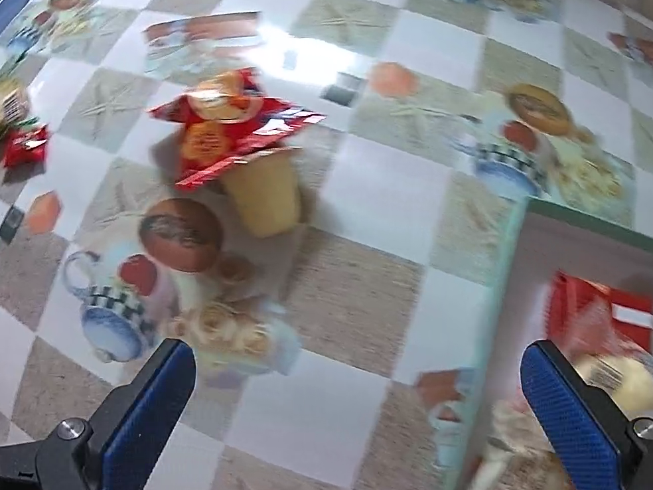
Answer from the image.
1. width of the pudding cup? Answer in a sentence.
Width-wise, the pudding cup comes in at 33 millimeters.
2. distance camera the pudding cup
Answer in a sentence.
The camera sees the pudding cup at a depth of 183 millimeters.
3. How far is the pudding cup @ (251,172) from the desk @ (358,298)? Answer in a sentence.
The pudding cup and the desk are 81 millimeters apart.
